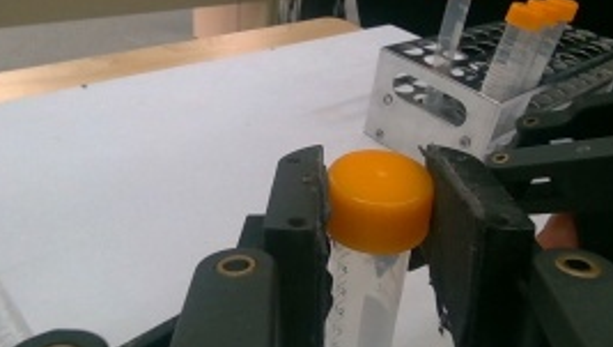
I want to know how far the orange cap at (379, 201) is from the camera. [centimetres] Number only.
8.4
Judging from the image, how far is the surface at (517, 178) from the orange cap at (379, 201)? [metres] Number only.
0.083
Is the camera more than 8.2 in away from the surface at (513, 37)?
yes
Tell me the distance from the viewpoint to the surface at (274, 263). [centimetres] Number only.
7.3
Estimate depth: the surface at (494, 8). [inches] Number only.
45.8
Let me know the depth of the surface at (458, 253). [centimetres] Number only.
8.1
